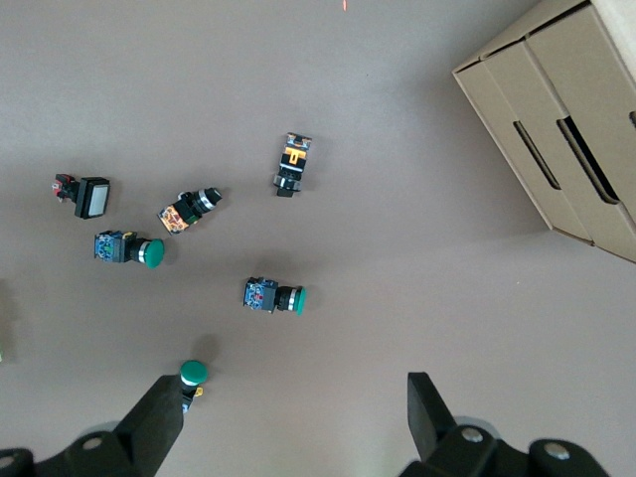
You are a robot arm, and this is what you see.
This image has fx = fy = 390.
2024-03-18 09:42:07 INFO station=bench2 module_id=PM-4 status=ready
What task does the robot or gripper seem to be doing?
It seems to be picking up or sorting the small electrical parts scattered on the surface.
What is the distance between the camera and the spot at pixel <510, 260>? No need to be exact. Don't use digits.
Twenty inches.
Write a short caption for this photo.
Switches and push buttons scattered near a gripper
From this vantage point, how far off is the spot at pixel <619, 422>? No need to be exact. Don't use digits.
Twenty-three inches.
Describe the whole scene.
Several small switches and push buttons, some with green caps, lie scattered on a plain grey surface. A light-coloured box-like object with dark slots sits at the upper right, and black gripper fingers reach in from the bottom edge.
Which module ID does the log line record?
PM-4
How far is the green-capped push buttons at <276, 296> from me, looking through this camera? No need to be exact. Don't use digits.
Twenty inches.
